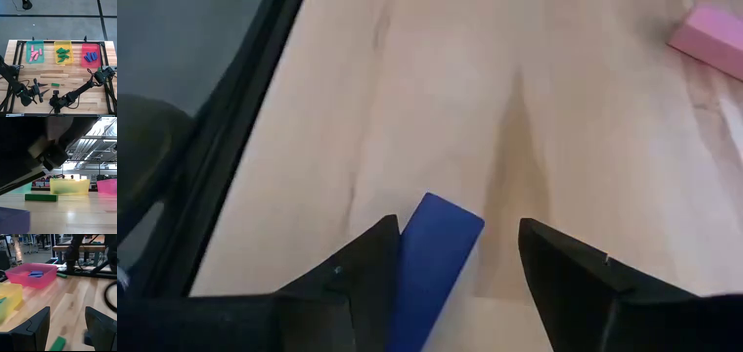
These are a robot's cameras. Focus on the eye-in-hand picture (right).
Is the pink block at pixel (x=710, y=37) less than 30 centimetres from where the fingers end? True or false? True.
